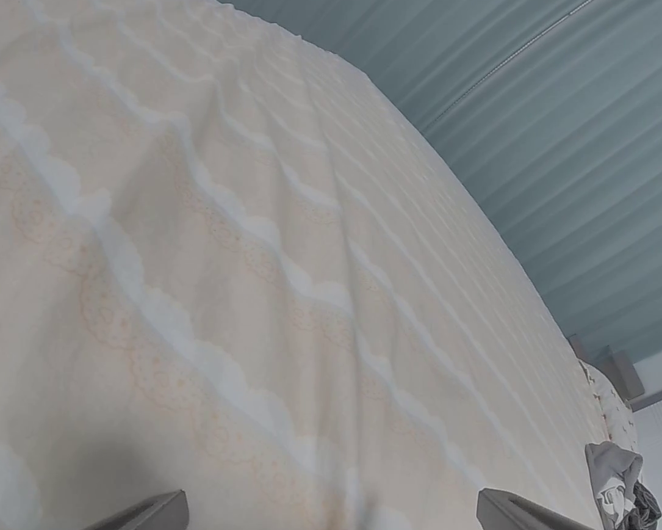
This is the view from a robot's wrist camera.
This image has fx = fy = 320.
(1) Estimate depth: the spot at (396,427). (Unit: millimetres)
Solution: around 153 mm
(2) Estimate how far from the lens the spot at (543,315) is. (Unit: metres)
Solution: around 0.922 m
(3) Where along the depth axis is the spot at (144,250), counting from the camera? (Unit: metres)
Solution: around 0.116 m
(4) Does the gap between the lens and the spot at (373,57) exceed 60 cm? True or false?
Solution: true
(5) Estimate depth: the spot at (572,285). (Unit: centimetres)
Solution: around 136.4 cm
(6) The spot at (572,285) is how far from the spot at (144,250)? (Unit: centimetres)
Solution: around 178.8 cm
